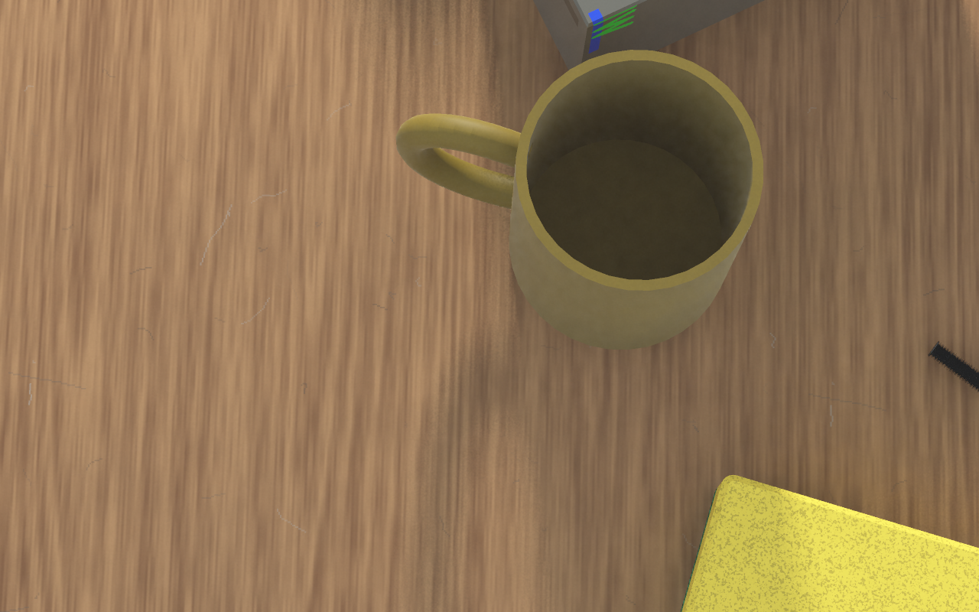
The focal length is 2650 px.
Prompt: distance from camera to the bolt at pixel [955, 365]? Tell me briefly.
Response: Looking through the camera, the bolt at pixel [955, 365] is about 80.9 centimetres away.

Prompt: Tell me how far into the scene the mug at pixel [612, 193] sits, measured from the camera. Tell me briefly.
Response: The z-distance from the camera to the mug at pixel [612, 193] is 82.0 centimetres.

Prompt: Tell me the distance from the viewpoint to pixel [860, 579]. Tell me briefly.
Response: From the lens, pixel [860, 579] is about 77.6 centimetres away.

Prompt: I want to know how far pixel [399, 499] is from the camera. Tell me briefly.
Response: Along the camera's viewing axis, pixel [399, 499] is 80.4 centimetres out.

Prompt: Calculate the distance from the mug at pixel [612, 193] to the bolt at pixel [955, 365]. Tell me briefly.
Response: The distance from the mug at pixel [612, 193] to the bolt at pixel [955, 365] is 11.7 centimetres.

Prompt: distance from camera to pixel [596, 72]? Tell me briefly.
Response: In camera coordinates, pixel [596, 72] has a depth of 74.3 centimetres.

